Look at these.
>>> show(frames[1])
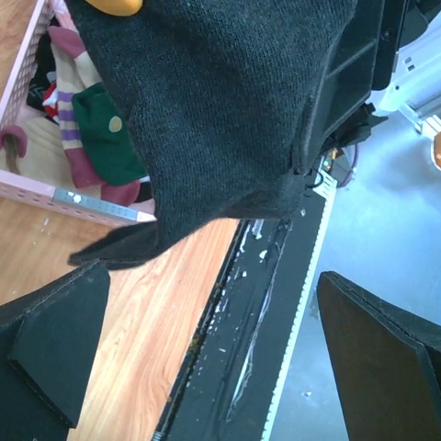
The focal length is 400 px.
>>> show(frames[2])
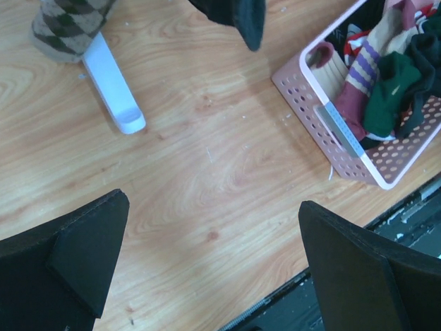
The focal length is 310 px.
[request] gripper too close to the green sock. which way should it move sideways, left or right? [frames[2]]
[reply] Left.
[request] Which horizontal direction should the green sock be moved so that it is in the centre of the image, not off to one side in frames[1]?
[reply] Right.
